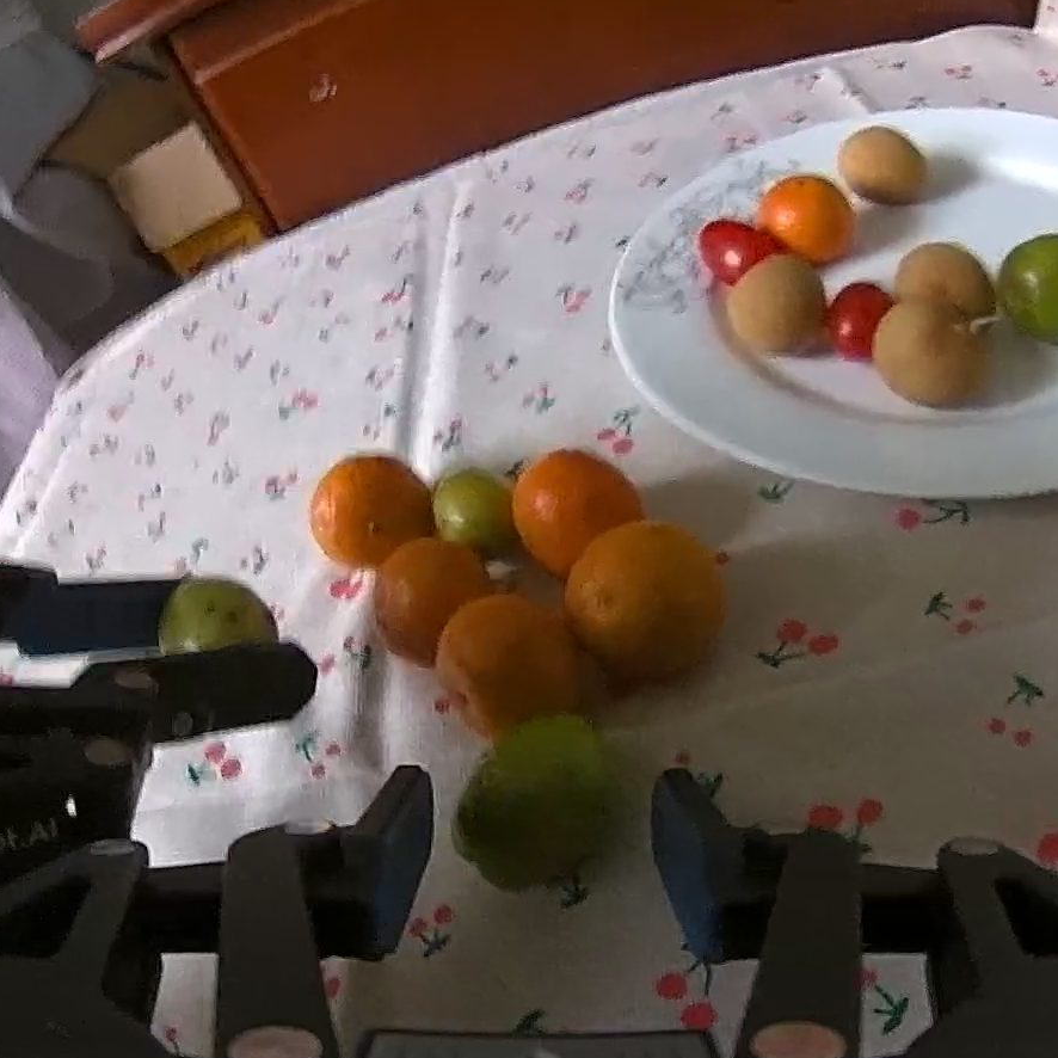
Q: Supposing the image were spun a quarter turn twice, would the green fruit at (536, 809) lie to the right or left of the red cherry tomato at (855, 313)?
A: right
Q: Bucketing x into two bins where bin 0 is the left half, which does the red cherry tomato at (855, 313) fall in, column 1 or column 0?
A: column 1
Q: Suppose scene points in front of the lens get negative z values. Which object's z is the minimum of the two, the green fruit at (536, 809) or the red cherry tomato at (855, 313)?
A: the red cherry tomato
